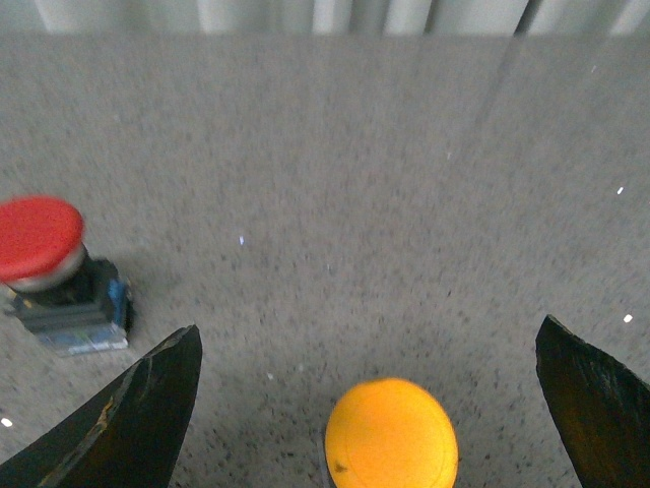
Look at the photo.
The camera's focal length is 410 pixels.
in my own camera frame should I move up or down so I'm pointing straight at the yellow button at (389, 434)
Down.
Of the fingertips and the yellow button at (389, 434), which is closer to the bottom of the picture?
The yellow button at (389, 434).
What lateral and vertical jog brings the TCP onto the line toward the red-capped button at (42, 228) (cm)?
Left: 10.8 centimeters / up: 0.4 centimeters.
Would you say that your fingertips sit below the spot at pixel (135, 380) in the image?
No.
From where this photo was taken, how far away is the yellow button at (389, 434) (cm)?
Approximately 11.6 centimeters.
